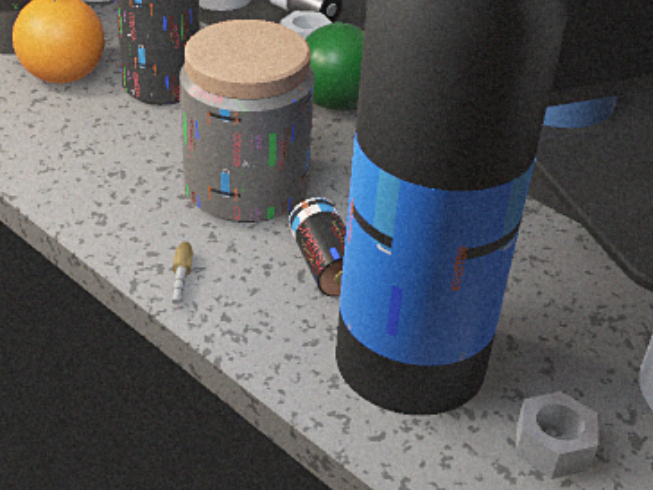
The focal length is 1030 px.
Camera-to-spot at [341, 252] range? Round it.
Answer:
63 centimetres
Camera-to-plug at pixel [182, 270] range? Round it.
Answer:
64 centimetres
Camera-to-spot at [551, 487] range? Round it.
Answer:
54 centimetres
Camera-to-spot at [92, 451] range? Round it.
Answer:
166 centimetres
Camera-to-ball at pixel [336, 65] range? Round it.
Answer:
76 centimetres
Camera-to-spot at [574, 440] range? Round it.
Answer:
54 centimetres
nearer the camera? the spot at [485, 205] or the spot at [557, 96]
Answer:
the spot at [485, 205]
I want to know how far the spot at [641, 29] is from the camera. Round it.
Answer:
62 centimetres
